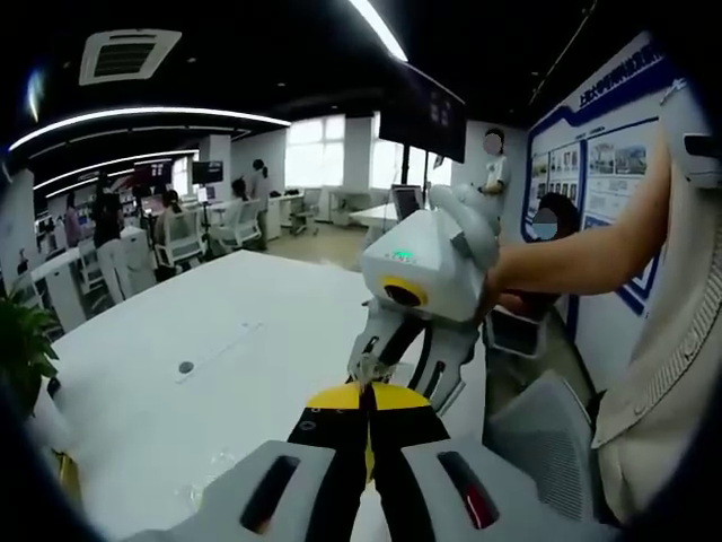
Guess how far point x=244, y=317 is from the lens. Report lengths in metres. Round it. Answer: 0.62
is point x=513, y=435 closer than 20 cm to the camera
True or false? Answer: false
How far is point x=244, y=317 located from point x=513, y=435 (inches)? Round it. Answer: 28
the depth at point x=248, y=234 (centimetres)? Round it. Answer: 289
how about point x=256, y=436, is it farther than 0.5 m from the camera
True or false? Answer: false
